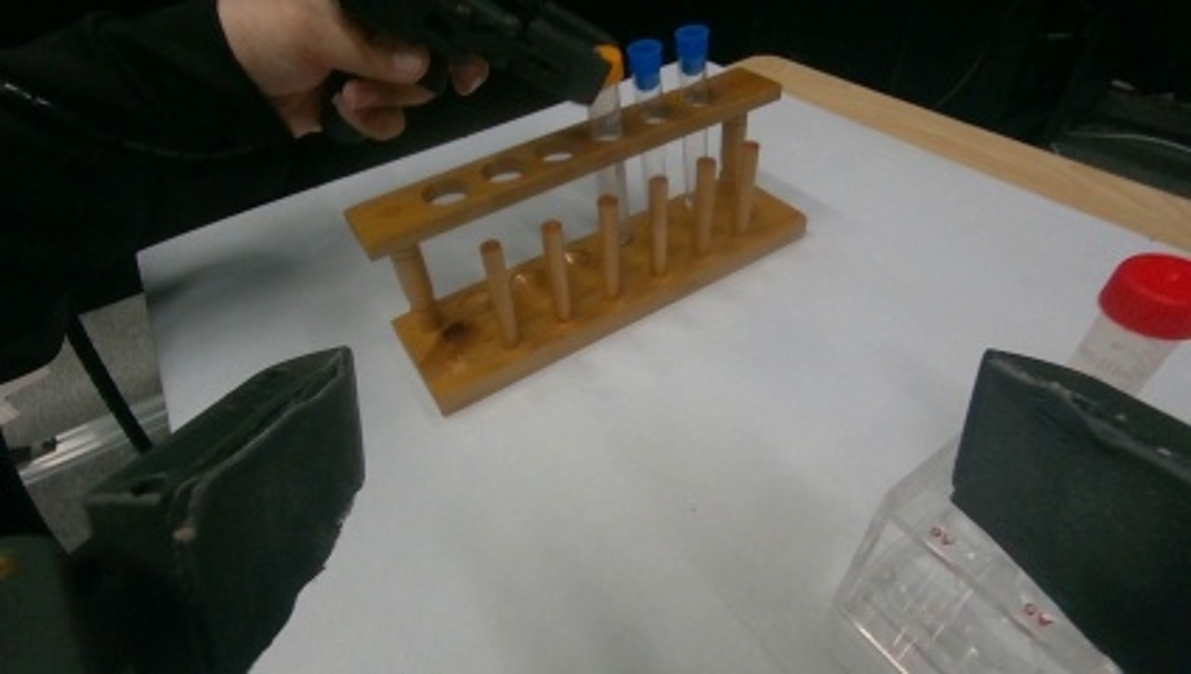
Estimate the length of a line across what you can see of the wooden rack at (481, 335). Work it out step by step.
Actual size: about 19.5 cm
Edge pixels: (410, 306), (756, 158)
Apparent size = sqrt((756 - 410)^2 + (306 - 158)^2) = 376 px
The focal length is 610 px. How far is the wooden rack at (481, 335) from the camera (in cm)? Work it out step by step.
Depth = focal length * actual size / apparent size = 610 * 19.5 / 376 = 31.6 cm
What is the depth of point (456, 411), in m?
0.297
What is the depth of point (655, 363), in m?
0.310
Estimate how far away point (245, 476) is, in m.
0.061
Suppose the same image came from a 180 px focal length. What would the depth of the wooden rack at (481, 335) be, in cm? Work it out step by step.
Depth = focal length * actual size / apparent size = 180 * 19.5 / 376 = 9.3 cm
